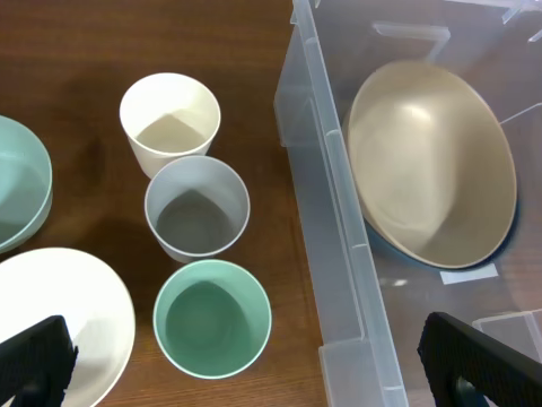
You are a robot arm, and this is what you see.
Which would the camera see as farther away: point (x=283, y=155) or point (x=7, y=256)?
Point (x=283, y=155)
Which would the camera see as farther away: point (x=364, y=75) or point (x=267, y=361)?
Point (x=364, y=75)
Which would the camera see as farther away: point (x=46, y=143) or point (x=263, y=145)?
Point (x=263, y=145)
